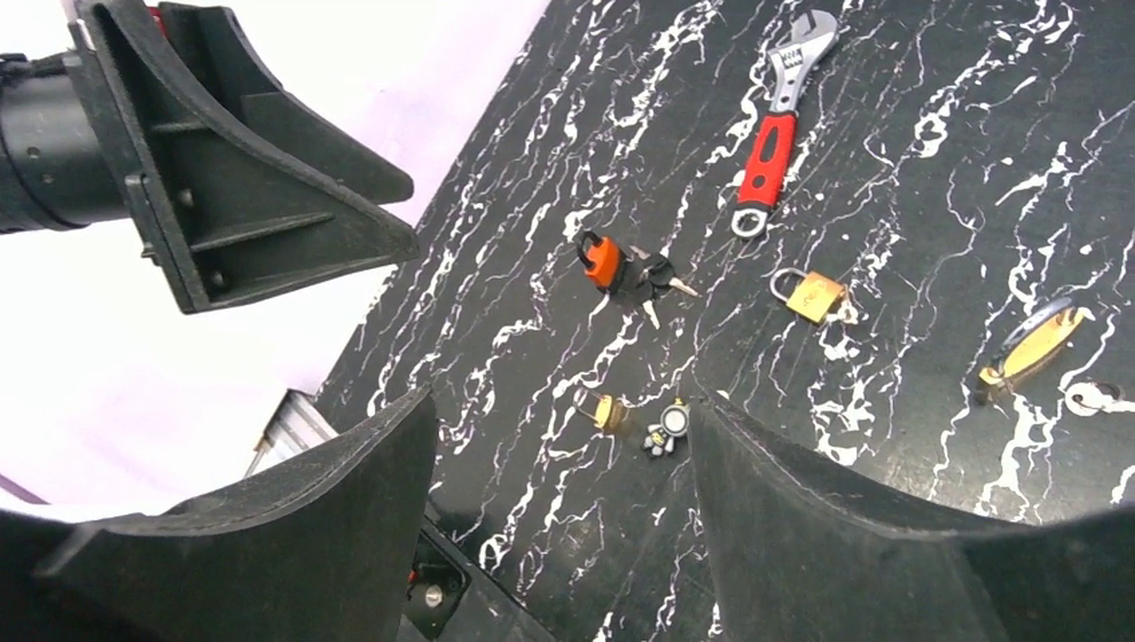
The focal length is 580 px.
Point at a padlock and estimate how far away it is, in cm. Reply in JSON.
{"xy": [817, 293], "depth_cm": 47.2}
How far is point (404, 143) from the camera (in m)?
0.79
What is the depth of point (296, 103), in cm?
28.3
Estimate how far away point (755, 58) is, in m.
0.61
